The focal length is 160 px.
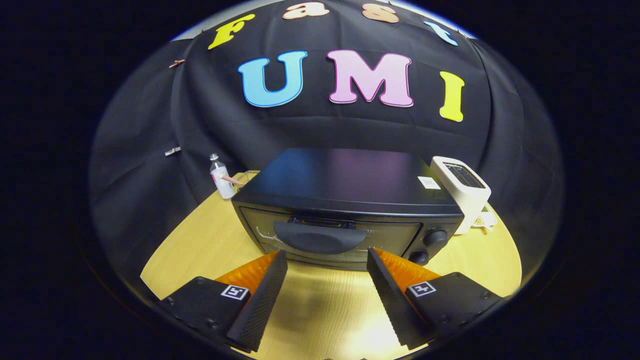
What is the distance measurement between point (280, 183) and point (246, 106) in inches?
26.59

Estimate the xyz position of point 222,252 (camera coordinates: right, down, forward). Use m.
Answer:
(-0.248, 0.184, 0.311)

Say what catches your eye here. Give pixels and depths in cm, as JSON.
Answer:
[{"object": "white slot toaster", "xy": [462, 192], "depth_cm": 28.3}, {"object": "black toaster oven", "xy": [345, 185], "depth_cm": 22.5}, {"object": "dark curved handle", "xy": [320, 237], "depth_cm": 17.8}, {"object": "small bottle", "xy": [222, 177], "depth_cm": 47.7}, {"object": "wooden table", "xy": [200, 245], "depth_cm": 32.5}]

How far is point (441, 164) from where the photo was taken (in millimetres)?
347

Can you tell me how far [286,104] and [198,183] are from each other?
703 millimetres

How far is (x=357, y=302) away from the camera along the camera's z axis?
203 millimetres

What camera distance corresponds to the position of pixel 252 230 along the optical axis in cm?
23.9

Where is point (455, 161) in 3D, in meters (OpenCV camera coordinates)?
(0.383, -0.084, 0.360)

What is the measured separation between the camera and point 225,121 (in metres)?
0.645

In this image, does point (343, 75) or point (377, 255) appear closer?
point (377, 255)

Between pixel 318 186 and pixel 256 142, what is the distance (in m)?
0.658

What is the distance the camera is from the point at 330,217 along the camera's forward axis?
18.4cm

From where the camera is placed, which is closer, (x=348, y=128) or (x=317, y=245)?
(x=317, y=245)

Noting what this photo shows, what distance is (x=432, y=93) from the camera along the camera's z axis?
21.00 inches

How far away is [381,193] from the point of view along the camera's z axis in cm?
20.5

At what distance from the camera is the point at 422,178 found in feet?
0.775

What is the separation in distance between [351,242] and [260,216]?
0.417 ft

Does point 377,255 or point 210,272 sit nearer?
point 377,255
